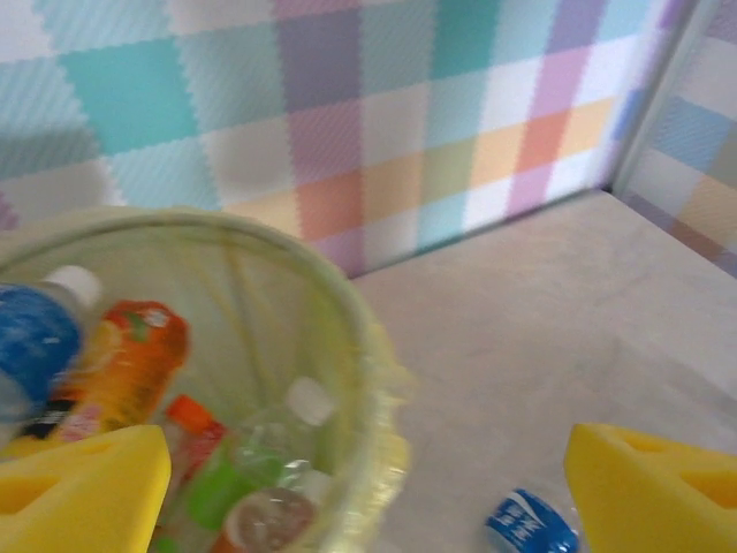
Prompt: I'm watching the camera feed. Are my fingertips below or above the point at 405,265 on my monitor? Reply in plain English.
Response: In the camera image, the fingertips are below the point at 405,265.

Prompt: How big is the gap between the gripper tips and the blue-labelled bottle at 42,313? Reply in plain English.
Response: I estimate 23 cm.

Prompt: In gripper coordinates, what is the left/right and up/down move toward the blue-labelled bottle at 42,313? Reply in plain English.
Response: Go 17 cm to the left and 5 cm down.

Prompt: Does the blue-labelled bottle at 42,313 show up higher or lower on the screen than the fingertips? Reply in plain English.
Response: In the image, the blue-labelled bottle at 42,313 appears higher than the fingertips.

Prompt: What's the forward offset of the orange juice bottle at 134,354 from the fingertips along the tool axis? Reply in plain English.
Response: Estimated 17 cm.

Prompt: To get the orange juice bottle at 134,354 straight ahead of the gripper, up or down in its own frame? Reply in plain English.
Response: To aim directly at the orange juice bottle at 134,354, the end effector must shift, in its own frame, down.

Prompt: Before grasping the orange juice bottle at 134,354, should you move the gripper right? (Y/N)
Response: N.

